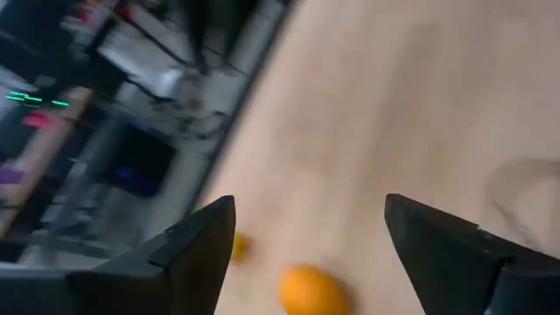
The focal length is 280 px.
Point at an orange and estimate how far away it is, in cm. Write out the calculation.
Position in the image: (311, 292)
Edge pixels: (279, 290), (343, 290)
Span in the image = 343 - 279 = 64 px
True span: about 6.6 cm
Distance from the camera = focal length * true span / span in the image = 280 * 6.6 / 64 = 28.9 cm
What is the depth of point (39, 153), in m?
2.116
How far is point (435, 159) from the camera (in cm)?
30.5
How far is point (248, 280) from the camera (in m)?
0.393
